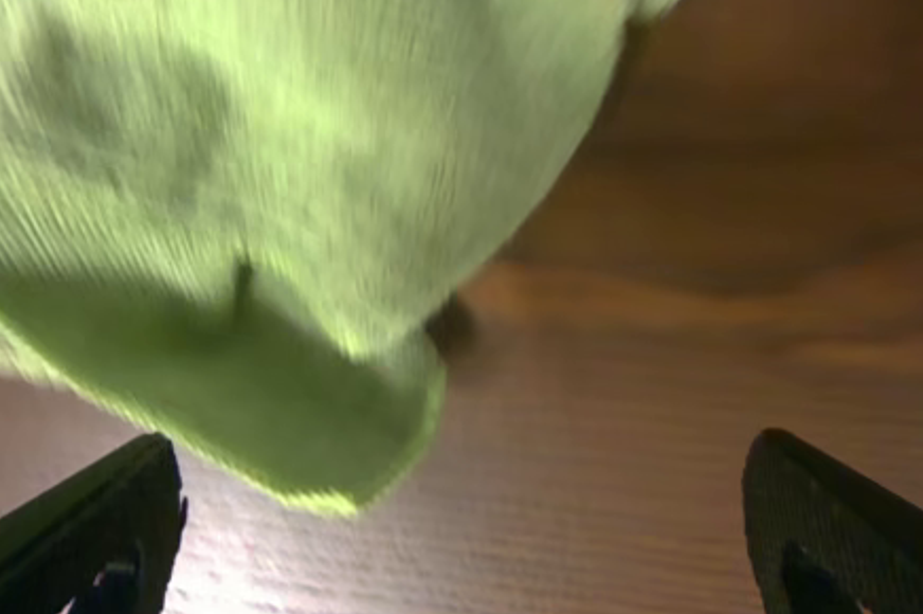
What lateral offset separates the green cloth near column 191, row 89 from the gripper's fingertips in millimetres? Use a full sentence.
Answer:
Laterally, the green cloth near column 191, row 89 lies away from the gripper tips by 59mm left.
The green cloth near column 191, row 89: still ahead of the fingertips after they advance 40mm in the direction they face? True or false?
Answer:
True
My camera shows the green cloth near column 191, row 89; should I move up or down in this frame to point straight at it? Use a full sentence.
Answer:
In the camera picture, the jaws need to travel toward the green cloth near column 191, row 89 by going up.
